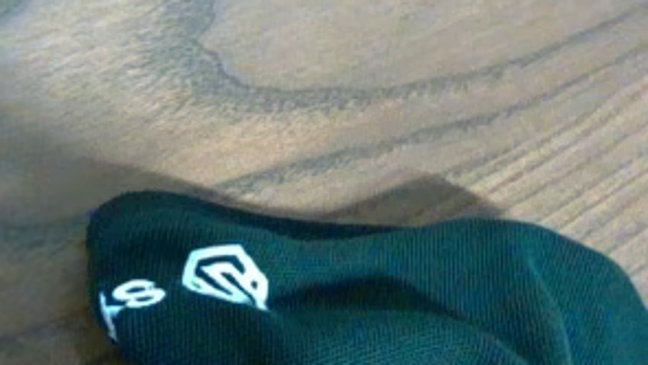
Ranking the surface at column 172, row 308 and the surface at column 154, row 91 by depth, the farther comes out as the surface at column 154, row 91.
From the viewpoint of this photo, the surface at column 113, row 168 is 156 millimetres away.
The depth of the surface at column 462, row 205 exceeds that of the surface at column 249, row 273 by 58 millimetres.
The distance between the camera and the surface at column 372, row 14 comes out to 203 millimetres.
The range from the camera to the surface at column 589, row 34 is 239 millimetres.
